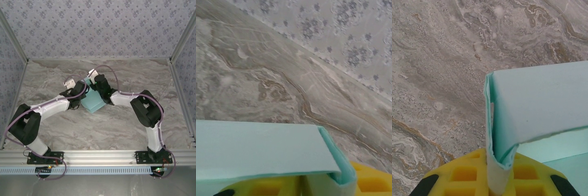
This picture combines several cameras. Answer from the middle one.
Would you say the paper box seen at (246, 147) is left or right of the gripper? Left for the paper box seen at (246, 147).
